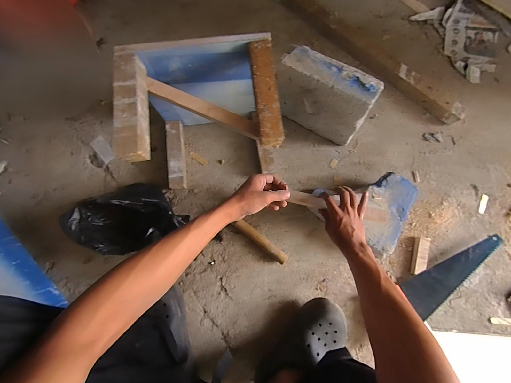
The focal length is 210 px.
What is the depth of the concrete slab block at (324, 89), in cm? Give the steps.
Edges: (277, 69), (367, 116)
Actual span: about 26.9 cm
Apparent span = sqrt((367 - 277)^2 + (116 - 69)^2) = 102 px
Depth = focal length * actual span / apparent span = 210 * 26.9 / 102 = 55.4 cm
